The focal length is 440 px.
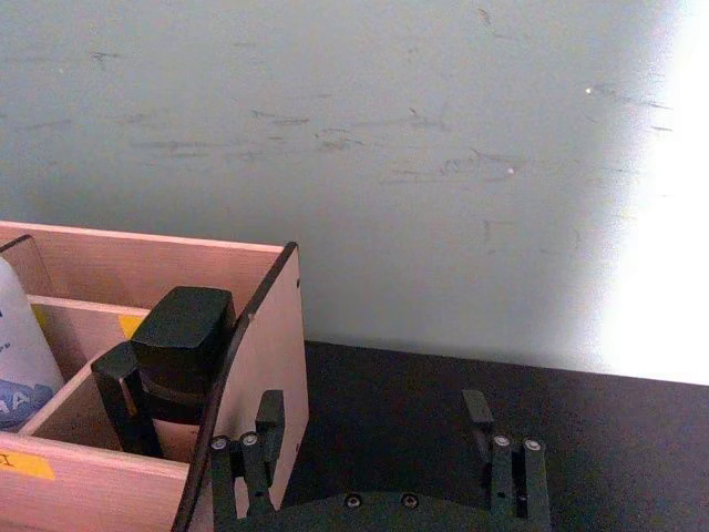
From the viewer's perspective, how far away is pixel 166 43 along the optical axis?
0.283 m

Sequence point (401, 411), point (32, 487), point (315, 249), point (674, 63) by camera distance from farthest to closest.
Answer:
point (315, 249), point (401, 411), point (674, 63), point (32, 487)

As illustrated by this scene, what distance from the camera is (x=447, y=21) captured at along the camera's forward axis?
253 mm

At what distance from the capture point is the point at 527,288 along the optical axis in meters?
0.333

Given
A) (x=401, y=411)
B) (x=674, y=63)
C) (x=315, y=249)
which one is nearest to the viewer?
(x=674, y=63)

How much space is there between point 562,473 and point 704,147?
22.0 cm

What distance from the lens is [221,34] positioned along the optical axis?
27.5cm

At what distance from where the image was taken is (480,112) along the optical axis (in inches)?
10.84

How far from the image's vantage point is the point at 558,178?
0.289 m

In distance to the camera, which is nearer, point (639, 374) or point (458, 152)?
point (458, 152)

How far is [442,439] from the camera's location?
0.290m

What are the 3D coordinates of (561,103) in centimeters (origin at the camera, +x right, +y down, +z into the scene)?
(12.9, -10.0, 26.6)

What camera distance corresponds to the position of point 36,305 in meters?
0.211

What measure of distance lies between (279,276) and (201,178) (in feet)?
0.524

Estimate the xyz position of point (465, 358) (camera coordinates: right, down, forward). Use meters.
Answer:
(0.099, 0.080, 0.377)

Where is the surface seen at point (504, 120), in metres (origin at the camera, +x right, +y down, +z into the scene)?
(0.097, -0.093, 0.276)

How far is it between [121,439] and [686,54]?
354 millimetres

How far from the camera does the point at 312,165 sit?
1.017 feet

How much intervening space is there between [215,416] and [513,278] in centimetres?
25.0

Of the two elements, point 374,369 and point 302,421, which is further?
point 374,369

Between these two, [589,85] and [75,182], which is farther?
[75,182]

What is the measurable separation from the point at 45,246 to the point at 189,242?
0.317 feet

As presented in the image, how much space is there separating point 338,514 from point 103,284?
0.749ft
